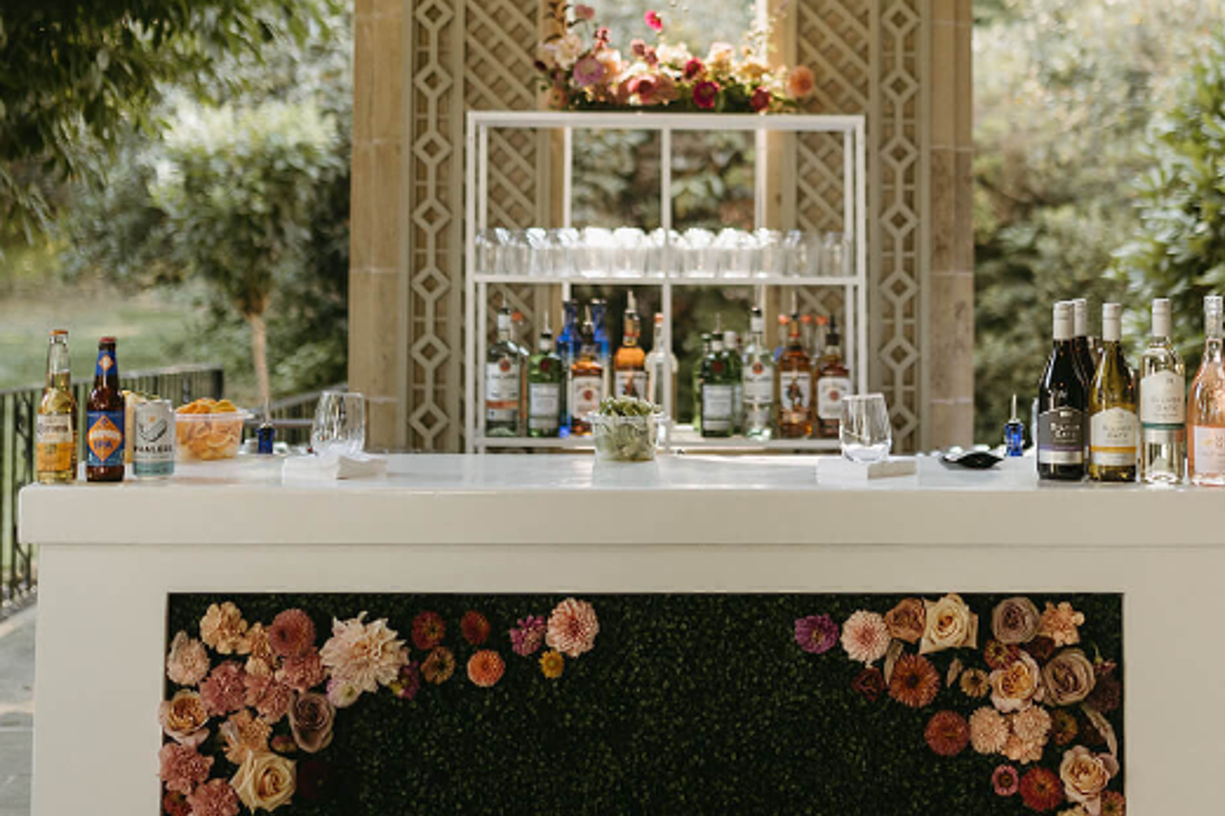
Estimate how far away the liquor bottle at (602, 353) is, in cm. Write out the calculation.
Edges: (597, 297), (607, 397)
Real size ≈ 28.7 cm
Size in the image = √((607 − 597)² + (397 − 297)²) = 100 px
Focal length ≈ 1710 px
Distance = focal length × real size / size in the image = 1710 × 28.7 / 100 = 490.8 cm
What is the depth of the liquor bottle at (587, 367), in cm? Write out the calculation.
Edges: (587, 317), (587, 434)
Real size ≈ 32.6 cm
Size in the image = 434 − 317 = 117 px
Distance = focal length × real size / size in the image = 1710 × 32.6 / 117 = 476.5 cm
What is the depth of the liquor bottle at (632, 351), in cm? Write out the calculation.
Edges: (631, 289), (631, 397)
Real size ≈ 29.2 cm
Size in the image = 397 − 289 = 108 px
Distance = focal length × real size / size in the image = 1710 × 29.2 / 108 = 462.3 cm
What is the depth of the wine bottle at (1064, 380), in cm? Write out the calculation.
Edges: (1064, 300), (1059, 480)
Real size ≈ 33.0 cm
Size in the image = √((1064 − 1059)² + (480 − 300)²) = 180 px
Distance = focal length × real size / size in the image = 1710 × 33.0 / 180 = 313.5 cm
